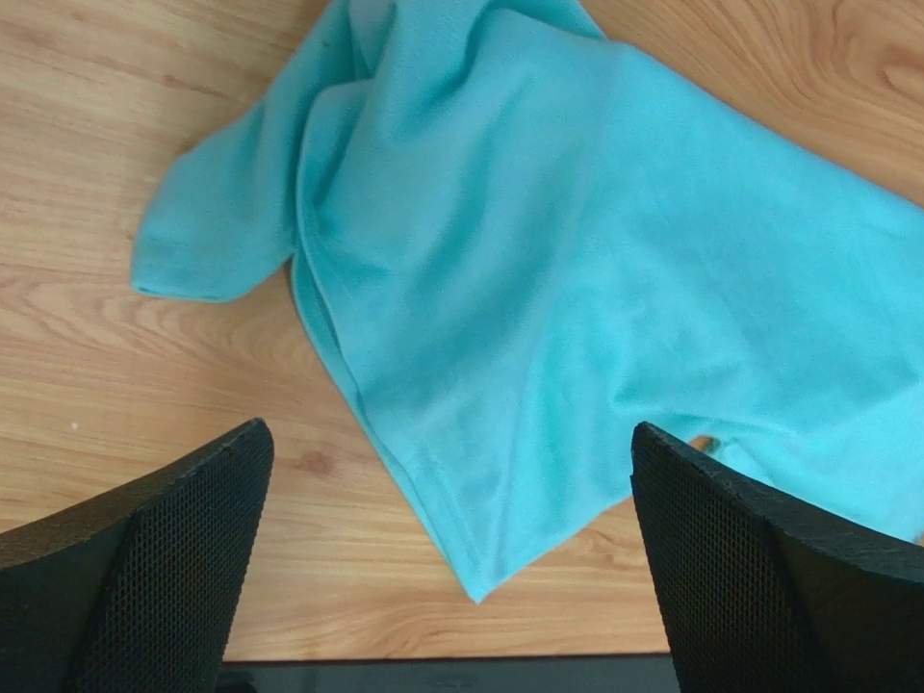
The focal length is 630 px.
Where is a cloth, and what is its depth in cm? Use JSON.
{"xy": [587, 263], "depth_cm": 25.7}
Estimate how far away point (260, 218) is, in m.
0.215
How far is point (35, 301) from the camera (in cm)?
21.4
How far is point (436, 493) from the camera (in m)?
0.290
